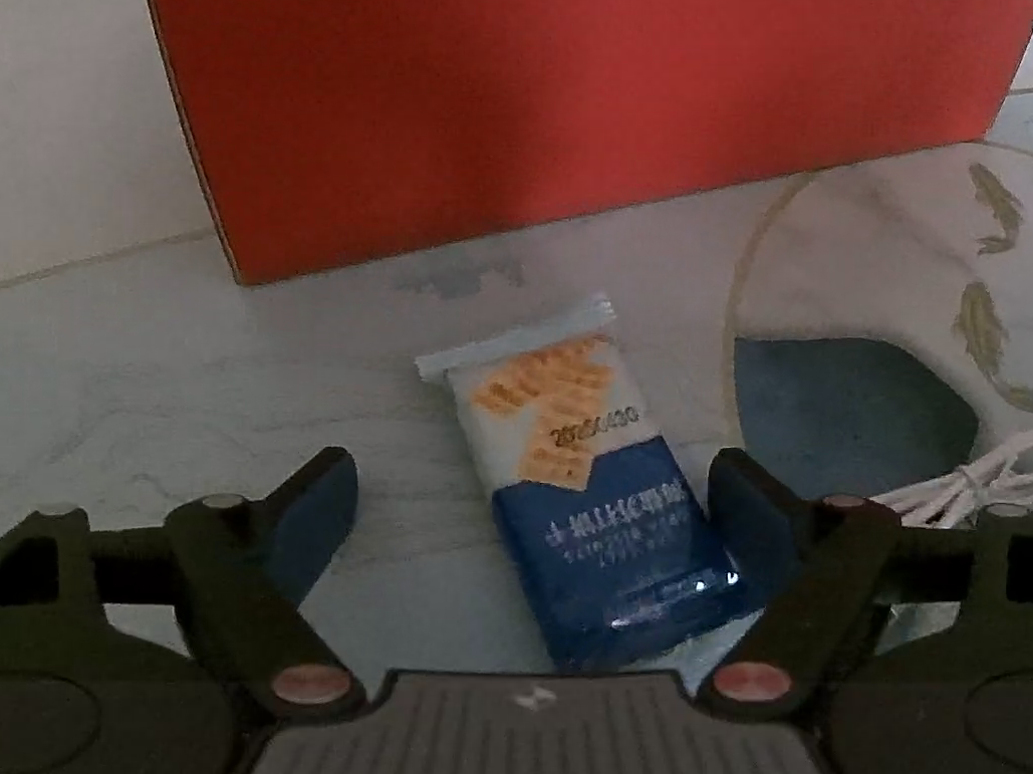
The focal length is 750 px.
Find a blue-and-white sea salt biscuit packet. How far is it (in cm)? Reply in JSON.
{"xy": [626, 571], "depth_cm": 13.5}
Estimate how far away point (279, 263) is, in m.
0.20
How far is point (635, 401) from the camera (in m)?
0.16
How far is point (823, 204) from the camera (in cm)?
23.2
